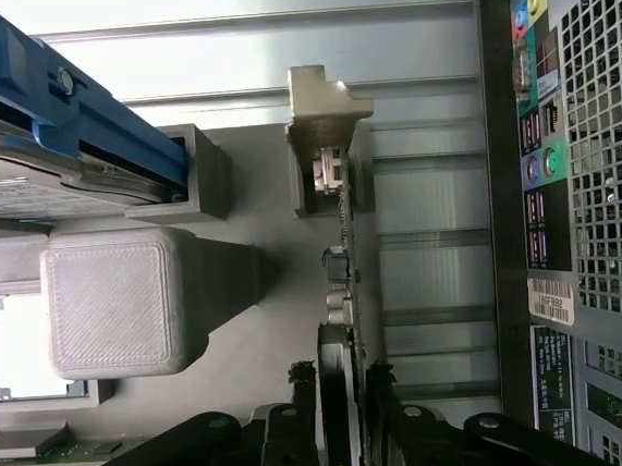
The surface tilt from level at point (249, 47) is 0°.
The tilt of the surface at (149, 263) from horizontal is 6°.
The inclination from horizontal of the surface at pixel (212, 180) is 83°.
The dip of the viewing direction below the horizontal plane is 84°.
